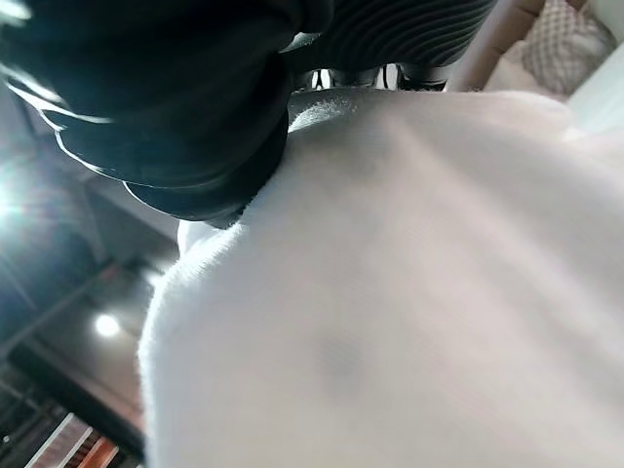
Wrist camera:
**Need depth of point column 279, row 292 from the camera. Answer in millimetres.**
88

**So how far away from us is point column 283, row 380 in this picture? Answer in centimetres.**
8.2

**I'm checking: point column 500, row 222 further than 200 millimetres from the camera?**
No.

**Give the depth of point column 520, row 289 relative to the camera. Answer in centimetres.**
8.7

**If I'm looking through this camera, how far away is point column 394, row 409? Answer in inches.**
3.1

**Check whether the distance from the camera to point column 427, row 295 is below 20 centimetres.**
Yes.

